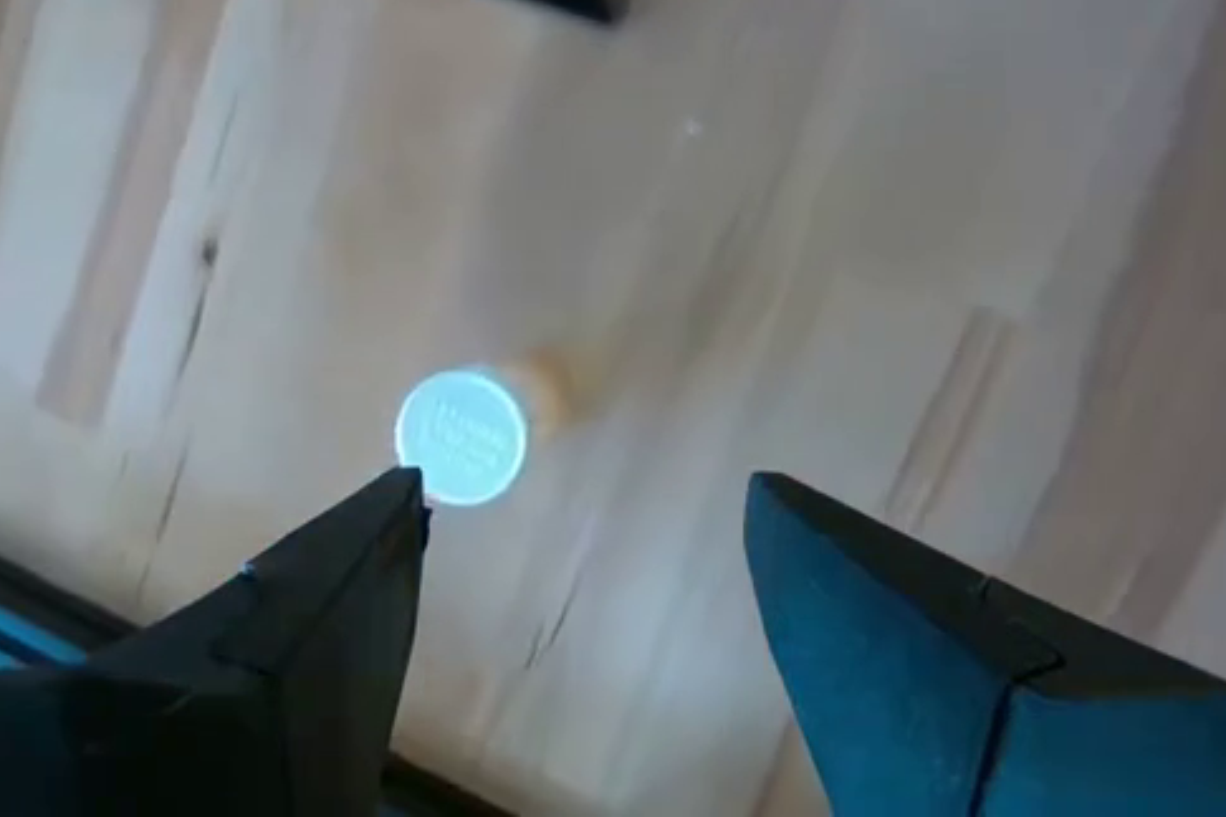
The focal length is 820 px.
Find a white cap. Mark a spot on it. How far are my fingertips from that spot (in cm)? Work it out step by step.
Where the fingertips would meet: pixel (602, 512), depth ≈ 11.0 cm
White cap: pixel (461, 416), depth ≈ 16.9 cm
Ahead = object depth − fingertip depth = 16.9 − 11.0 = 5.9 cm
Right of the fingertips ≈ -2.3 cm
Down from the fingertips ≈ -0.9 cm
Distance = √(ahead² + right² + down²) = √(5.9² + (-2.3)² + (-0.9)²) = 6.4 cm
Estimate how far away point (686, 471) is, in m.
0.212
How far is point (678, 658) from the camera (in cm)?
21.6
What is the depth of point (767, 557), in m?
0.099
